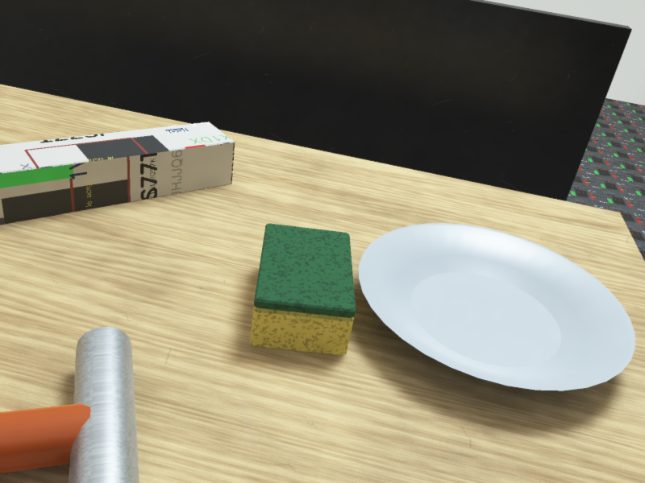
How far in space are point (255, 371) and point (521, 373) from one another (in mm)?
150

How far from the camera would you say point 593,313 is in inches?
15.87

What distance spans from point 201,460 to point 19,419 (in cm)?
7.9

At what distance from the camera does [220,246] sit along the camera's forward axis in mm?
437

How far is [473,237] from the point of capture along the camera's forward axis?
0.462 metres

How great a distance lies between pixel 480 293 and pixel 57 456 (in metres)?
0.281

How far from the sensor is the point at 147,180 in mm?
471

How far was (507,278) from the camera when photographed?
1.454ft

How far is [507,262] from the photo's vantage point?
45.1cm

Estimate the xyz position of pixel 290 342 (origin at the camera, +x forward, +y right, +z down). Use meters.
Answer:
(0.349, -0.018, 0.057)

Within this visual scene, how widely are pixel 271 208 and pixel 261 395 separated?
204 millimetres

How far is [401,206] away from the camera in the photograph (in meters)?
0.531

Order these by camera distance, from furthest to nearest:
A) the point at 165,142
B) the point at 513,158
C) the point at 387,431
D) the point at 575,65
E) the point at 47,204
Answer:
1. the point at 513,158
2. the point at 575,65
3. the point at 165,142
4. the point at 47,204
5. the point at 387,431

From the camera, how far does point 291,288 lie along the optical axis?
0.347 metres

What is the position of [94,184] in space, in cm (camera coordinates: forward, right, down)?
(44.7, -16.5, -4.1)

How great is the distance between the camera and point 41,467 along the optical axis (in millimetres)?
258

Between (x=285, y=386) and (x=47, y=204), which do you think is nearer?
(x=285, y=386)

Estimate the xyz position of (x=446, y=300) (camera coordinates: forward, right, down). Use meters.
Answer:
(0.411, 0.082, 0.039)

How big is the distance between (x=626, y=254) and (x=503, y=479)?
29.1 cm

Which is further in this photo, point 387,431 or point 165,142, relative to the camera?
point 165,142

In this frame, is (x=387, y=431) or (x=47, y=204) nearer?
(x=387, y=431)

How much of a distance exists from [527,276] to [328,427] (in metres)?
0.208

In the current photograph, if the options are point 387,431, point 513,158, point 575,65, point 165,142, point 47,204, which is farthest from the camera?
point 513,158
